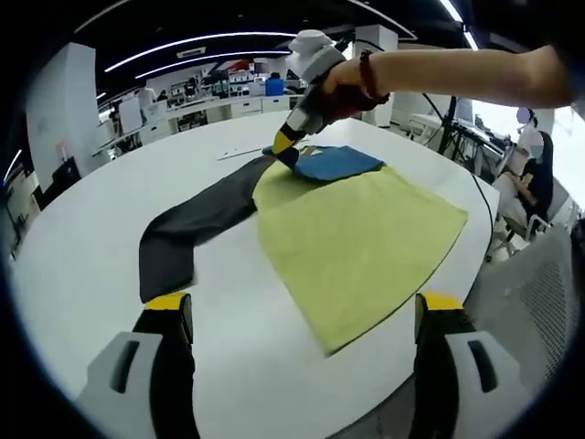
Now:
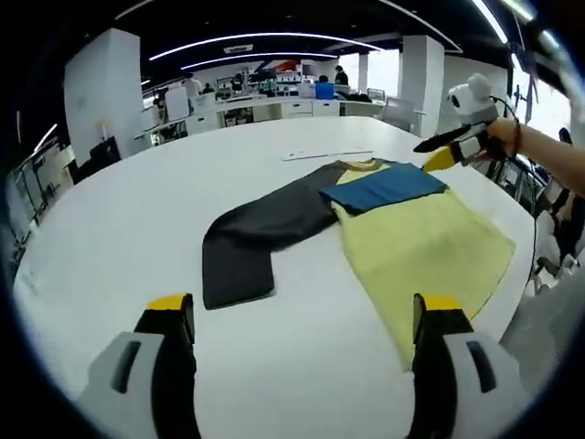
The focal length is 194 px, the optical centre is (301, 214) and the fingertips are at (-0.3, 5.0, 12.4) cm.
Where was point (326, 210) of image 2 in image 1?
[245, 202]
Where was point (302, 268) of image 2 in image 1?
[219, 258]
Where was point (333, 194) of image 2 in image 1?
[256, 185]
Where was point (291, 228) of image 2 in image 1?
[211, 221]
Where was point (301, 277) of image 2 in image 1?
[217, 266]
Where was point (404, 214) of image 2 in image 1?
[330, 196]
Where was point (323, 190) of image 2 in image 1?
[247, 183]
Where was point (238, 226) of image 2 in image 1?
[166, 226]
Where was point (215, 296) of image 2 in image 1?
[149, 292]
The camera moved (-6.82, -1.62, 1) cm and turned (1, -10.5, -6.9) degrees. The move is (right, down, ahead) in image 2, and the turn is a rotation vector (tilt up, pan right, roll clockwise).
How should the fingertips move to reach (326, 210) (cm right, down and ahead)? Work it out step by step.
Match in image 1: (245, 202)
Lens distortion: small
With the camera's turn undone = (245, 202) rotated by (-1, 10.5, 6.9) degrees = (283, 201)
Parallax in x = 283 - 326 = -43 px
Pixels from centre = 283 - 301 = -18 px
Depth = (focal length · move right - pixels from centre · move ahead) / parallax = (194 · (-6.82) - (-18) · 1) / (-43) = (-1323.08 - (-18)) / (-43) = -1305.08 / (-43) = 30.4 cm
Right of the camera = (x - centre x) · depth / focal length = (326 - 301) · 30.4 / 194 = 3.9 cm
Down from the camera = (y - centre y) · depth / focal length = (210 - 214) · 30.4 / 194 = -0.6 cm
Offset = (right, down, depth) - fingertips = (3.9, -0.6, 30.4) - (-0.3, 5.0, 12.4) = (4.2, -5.6, 18.0) cm
Between the fingers? no
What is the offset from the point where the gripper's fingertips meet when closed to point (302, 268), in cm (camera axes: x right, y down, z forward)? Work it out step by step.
Match in image 1: (219, 258)
Lens distortion: too large to triangulate
Estimated depth ≈ 22.7 cm
Right of the camera = (x - centre x) · depth / focal length = (302 - 301) · 22.7 / 194 = 0.1 cm
Down from the camera = (y - centre y) · depth / focal length = (268 - 214) · 22.7 / 194 = 6.3 cm
Offset = (right, down, depth) - fingertips = (0.1, 6.3, 22.7) - (-0.3, 5.0, 12.4) = (0.4, 1.3, 10.3) cm
Between the fingers? no
